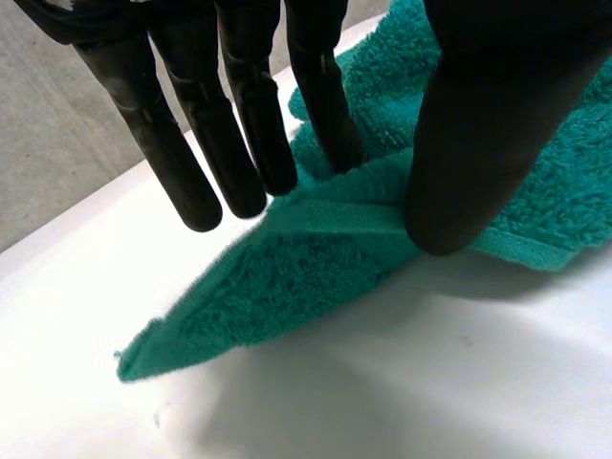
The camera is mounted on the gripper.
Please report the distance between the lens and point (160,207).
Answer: about 35.9 centimeters
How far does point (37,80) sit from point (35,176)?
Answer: about 13.1 centimeters
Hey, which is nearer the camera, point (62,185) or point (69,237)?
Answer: point (69,237)
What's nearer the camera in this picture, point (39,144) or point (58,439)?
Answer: point (58,439)
